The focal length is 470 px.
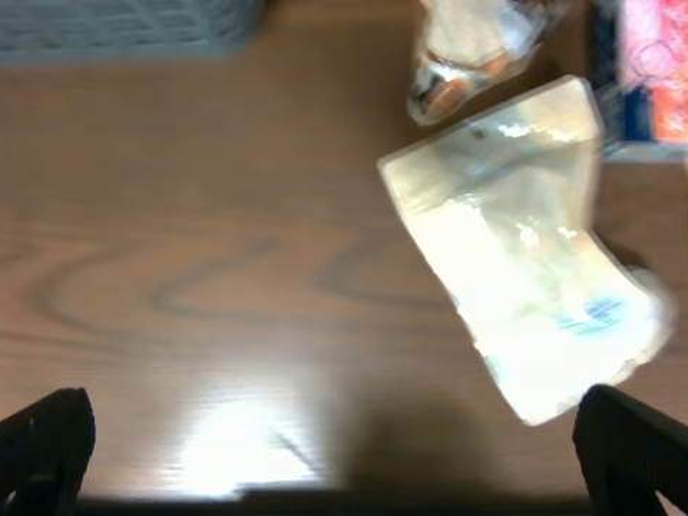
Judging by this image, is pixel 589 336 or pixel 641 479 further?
pixel 589 336

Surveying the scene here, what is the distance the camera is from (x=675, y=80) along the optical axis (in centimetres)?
32.3

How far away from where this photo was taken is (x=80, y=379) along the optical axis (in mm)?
365

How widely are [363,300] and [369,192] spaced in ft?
0.282

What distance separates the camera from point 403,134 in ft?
1.239

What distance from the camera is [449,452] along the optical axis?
359 mm

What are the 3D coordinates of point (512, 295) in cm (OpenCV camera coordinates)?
(12.4, 2.8, 34.5)

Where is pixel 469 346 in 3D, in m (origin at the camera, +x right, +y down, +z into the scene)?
(0.097, 0.068, 0.364)

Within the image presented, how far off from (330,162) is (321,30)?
0.371 feet

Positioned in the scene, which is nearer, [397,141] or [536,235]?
[536,235]

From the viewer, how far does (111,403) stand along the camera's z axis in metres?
0.363

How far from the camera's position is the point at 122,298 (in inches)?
14.55

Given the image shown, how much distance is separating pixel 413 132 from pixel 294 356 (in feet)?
0.665

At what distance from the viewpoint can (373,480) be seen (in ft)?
1.174

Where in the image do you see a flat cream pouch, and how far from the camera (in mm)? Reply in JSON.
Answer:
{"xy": [525, 245], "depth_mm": 335}

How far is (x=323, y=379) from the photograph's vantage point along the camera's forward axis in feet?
1.193

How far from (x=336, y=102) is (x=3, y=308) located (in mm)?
320

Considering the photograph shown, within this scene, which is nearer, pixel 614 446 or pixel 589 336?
pixel 614 446
